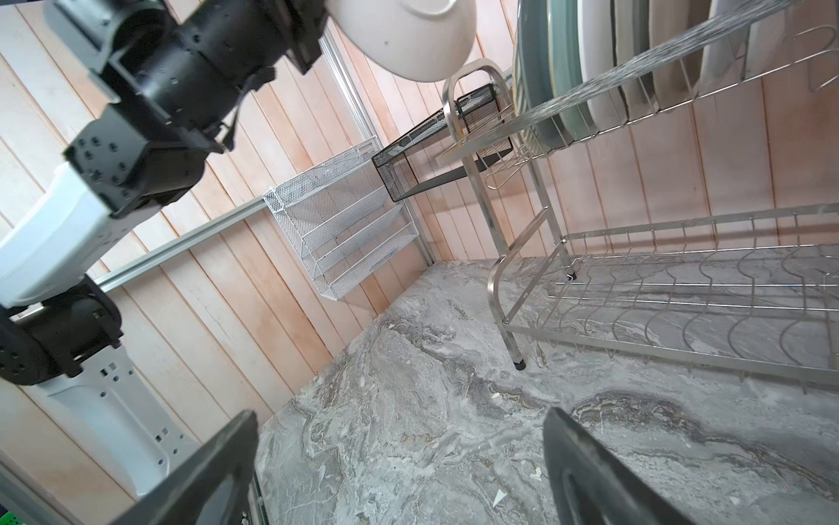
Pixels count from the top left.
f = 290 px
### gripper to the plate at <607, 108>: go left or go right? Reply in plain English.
In this image, the plate at <607, 108> sits on the gripper's right.

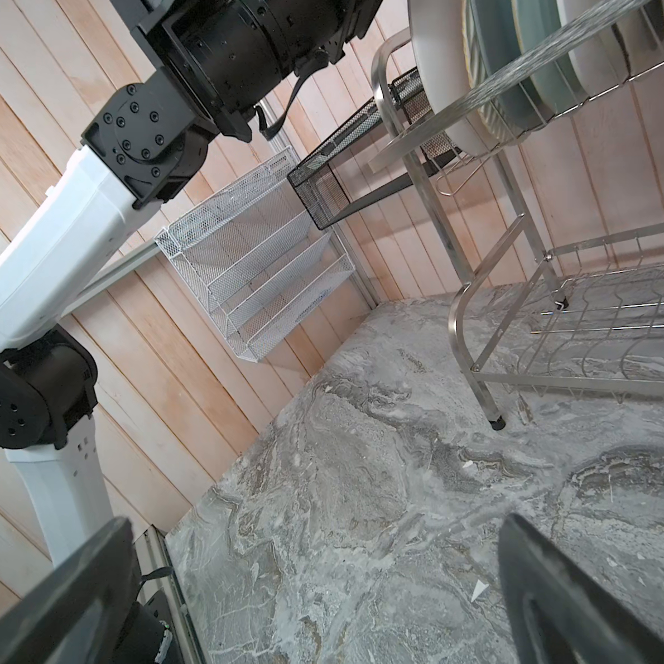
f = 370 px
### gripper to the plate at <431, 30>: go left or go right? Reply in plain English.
In this image, the plate at <431, 30> sits on the gripper's right.

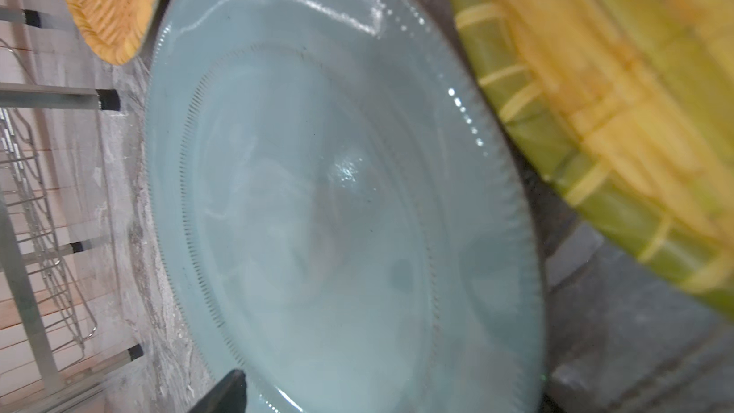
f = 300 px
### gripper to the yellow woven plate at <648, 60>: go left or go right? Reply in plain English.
In this image, the yellow woven plate at <648, 60> sits on the gripper's right.

